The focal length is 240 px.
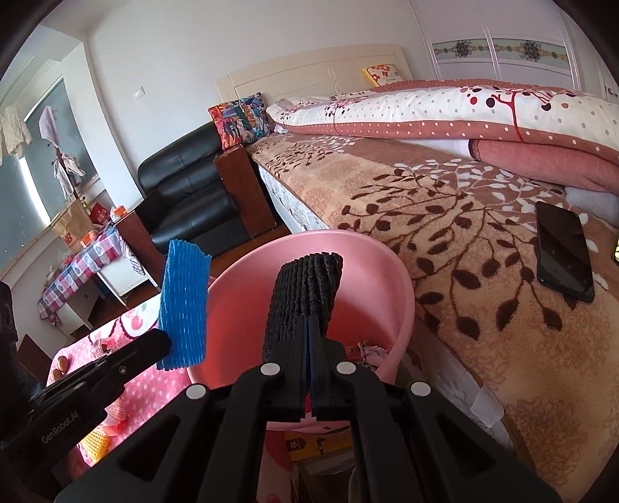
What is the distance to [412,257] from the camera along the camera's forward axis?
239mm

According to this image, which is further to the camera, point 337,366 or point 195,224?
point 195,224

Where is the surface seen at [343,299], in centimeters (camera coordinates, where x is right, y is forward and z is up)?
(5.0, 32.6, -5.1)

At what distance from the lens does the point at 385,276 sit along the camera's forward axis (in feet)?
0.765

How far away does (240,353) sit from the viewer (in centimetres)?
27.8

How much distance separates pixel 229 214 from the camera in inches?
50.31

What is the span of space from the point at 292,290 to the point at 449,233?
193mm

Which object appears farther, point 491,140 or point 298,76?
point 298,76

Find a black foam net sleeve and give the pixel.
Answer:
(305, 294)

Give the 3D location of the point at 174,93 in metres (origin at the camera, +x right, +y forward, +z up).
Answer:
(-1.047, 1.300, 1.336)

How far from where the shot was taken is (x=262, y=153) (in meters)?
1.070

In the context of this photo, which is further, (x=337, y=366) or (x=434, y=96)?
(x=434, y=96)

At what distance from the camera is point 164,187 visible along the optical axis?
4.855 feet

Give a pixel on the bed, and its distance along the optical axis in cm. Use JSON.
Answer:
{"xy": [444, 216], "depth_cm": 25.0}

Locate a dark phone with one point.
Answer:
(564,250)

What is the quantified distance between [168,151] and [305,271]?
186.0 cm

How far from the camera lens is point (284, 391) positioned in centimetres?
7.1

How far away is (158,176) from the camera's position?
1457mm

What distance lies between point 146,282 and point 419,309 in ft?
6.103

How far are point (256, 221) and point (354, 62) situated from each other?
5.374 ft
